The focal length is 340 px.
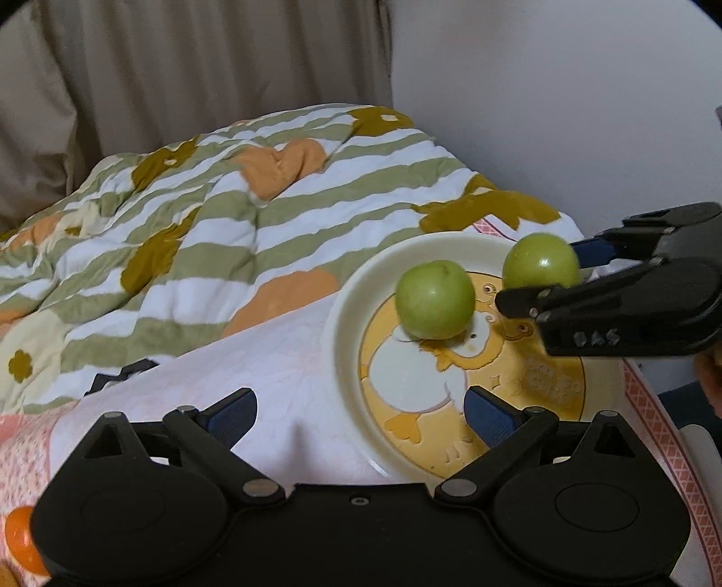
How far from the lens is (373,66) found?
98.7cm

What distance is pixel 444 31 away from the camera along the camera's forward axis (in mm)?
672

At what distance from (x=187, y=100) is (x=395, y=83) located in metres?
0.747

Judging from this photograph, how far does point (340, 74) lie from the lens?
3.502 feet

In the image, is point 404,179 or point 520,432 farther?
point 404,179

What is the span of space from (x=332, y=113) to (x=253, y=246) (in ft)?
1.947

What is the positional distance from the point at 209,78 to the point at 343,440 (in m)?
1.229

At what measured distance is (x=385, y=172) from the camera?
2.218 feet

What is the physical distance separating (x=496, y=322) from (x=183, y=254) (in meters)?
0.478

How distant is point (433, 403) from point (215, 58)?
1.226 meters

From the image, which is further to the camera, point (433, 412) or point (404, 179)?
point (404, 179)

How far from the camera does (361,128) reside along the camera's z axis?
32.24 inches

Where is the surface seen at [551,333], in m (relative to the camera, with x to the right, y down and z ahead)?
(0.081, 0.008, 0.129)

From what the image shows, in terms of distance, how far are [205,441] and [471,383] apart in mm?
173

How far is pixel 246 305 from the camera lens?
0.477m

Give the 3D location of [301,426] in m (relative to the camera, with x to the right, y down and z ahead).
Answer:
(-0.037, 0.069, 0.201)

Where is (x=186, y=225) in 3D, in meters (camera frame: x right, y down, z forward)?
(-0.347, -0.177, 0.591)

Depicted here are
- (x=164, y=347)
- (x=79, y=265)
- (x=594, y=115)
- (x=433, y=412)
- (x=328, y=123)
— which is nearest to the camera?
(x=433, y=412)

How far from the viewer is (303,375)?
221 mm

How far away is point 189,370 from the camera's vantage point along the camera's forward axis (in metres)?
0.234

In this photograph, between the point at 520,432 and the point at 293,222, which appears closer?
the point at 520,432

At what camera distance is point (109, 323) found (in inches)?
18.93

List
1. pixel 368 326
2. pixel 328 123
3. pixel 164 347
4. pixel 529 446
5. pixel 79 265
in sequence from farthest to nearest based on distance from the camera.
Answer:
1. pixel 328 123
2. pixel 79 265
3. pixel 164 347
4. pixel 368 326
5. pixel 529 446
